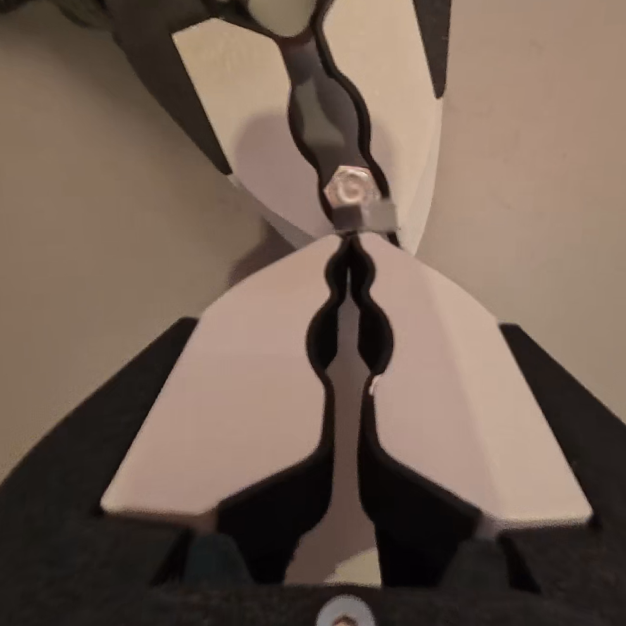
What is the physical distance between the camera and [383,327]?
95 mm

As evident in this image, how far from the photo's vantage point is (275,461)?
0.236 ft

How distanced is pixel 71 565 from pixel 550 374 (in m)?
0.07

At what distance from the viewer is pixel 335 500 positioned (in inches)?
9.66

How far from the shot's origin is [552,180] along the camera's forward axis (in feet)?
0.78

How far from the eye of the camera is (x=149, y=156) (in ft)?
0.86

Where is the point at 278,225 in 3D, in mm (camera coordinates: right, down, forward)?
(-10, -29, 166)

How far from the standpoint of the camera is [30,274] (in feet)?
0.88

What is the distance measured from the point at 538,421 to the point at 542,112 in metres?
0.22

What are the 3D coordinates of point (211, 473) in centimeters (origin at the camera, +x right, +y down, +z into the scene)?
(-1.3, 2.1, 7.1)

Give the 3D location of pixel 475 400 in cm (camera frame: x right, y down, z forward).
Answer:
(2.6, 1.3, 7.9)

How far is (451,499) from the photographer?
0.07 m

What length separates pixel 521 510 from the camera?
6.5 centimetres

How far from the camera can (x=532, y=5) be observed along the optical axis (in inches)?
9.49
